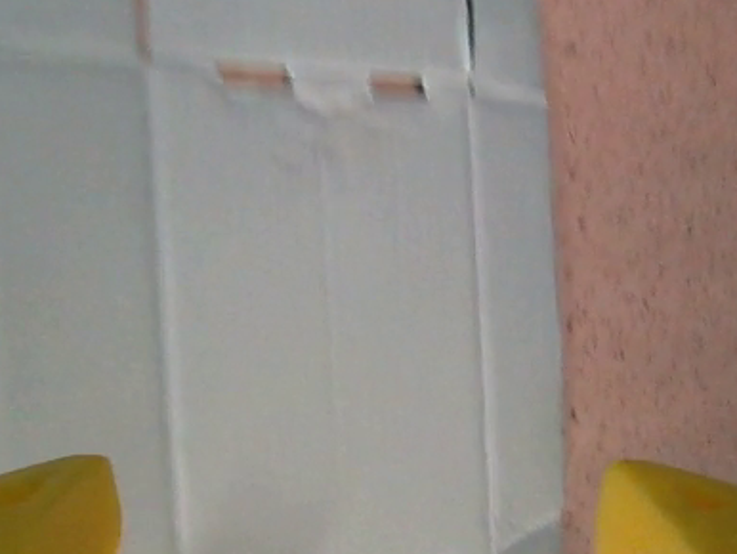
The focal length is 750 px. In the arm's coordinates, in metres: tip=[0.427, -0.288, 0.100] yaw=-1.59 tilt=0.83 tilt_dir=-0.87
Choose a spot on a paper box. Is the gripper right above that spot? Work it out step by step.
Paper box: at (308, 339)
Going straight down, the gripper lands at: (101, 392)
Gap right in the picture: about 0.054 m
Gap up in the picture: about 0.007 m
Picture right, in the arm's axes = (cos(yaw), sin(yaw)) = (cos(-1.59), sin(-1.59)) = (-0.019, -1.000)
Picture up, in the arm's axes = (-sin(yaw), cos(yaw)) = (1.000, -0.019)
Move = gap right * picture right + gap up * picture up = 0.054 * (-0.019, -1.000) + 0.007 * (1.000, -0.019) = (0.006, -0.054) m
New position = tip + move = (0.427, -0.288) + (0.006, -0.054) = (0.433, -0.342) m
Length of the move = sqrt(0.006^2 + (-0.054)^2) = 0.054 m
Lined up (within 0.02 m)? 0.054 >= 0.02, so no
